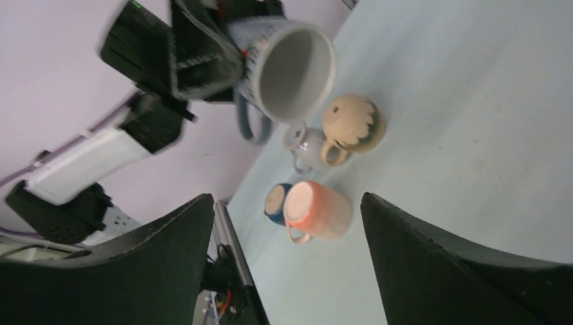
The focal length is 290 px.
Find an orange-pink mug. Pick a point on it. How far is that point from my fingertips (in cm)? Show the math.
Where the fingertips would meet: pixel (287, 197), depth ≈ 14.9 cm
Orange-pink mug: pixel (317, 210), depth ≈ 45.6 cm
Ahead = object depth - fingertip depth = 45.6 - 14.9 = 30.7 cm
Right of the fingertips ≈ 4.5 cm
Down from the fingertips ≈ 5.6 cm
Total distance = √(ahead² + right² + down²) = √(30.7² + 4.5² + 5.6²) = 31.5 cm
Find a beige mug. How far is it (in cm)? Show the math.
Pixel: (353, 120)
Edge pixels: (326, 136), (379, 111)
Size in the image = √((379 - 326)² + (136 - 111)²) = 59 px
True size ≈ 10.0 cm
Depth = focal length × true size / size in the image = 290 × 10.0 / 59 = 49.2 cm
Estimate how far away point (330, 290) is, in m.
0.468
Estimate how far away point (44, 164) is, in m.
0.406
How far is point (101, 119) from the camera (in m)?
0.732
